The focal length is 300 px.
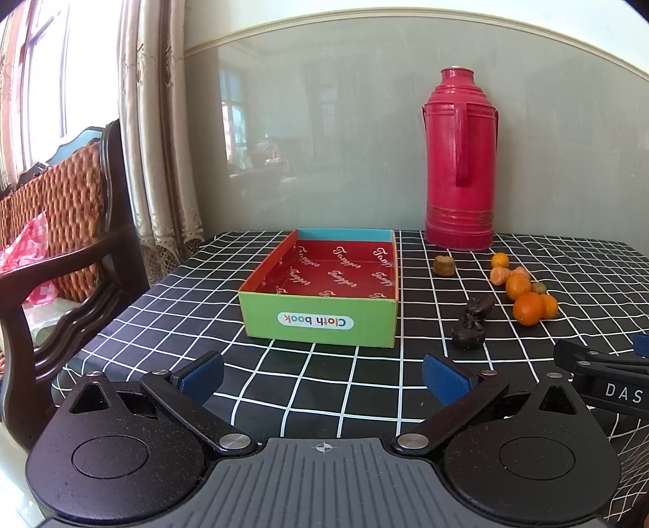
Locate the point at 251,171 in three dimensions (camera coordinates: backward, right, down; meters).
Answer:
(-0.698, -0.179, -0.268)

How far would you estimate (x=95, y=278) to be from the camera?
0.661 metres

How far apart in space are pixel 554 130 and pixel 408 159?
38.5 cm

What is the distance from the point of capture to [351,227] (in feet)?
2.310

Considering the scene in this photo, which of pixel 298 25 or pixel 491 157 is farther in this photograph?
pixel 298 25

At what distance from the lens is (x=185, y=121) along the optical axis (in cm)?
60.8

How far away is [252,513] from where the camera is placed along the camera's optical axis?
40 millimetres

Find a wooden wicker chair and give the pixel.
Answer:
(61,227)

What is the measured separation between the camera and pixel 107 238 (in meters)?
0.603

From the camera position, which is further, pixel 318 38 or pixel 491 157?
pixel 318 38

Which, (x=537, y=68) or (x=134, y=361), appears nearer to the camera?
(x=134, y=361)

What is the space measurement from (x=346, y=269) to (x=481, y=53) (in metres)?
0.582

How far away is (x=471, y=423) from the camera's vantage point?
67 millimetres

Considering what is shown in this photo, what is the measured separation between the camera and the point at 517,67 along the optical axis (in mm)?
455

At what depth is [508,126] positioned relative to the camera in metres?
0.524

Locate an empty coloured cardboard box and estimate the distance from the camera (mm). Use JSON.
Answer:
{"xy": [320, 320], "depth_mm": 293}

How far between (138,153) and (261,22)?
438 millimetres

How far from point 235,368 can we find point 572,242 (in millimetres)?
741

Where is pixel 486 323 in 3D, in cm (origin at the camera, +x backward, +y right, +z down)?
(-31.5, 18.9, 5.0)
